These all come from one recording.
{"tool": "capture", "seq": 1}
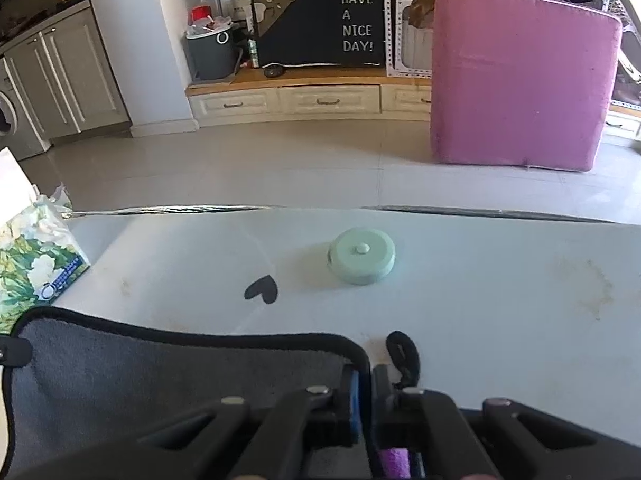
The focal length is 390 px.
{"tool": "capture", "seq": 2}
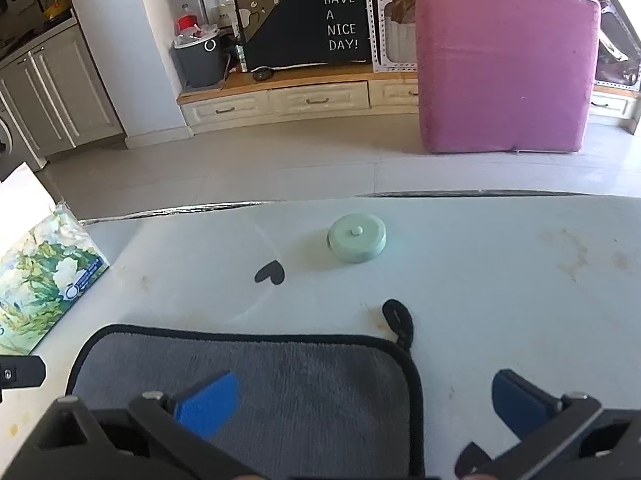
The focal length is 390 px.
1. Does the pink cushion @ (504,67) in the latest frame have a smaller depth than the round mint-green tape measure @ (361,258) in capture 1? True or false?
False
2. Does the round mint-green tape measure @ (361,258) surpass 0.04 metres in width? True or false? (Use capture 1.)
True
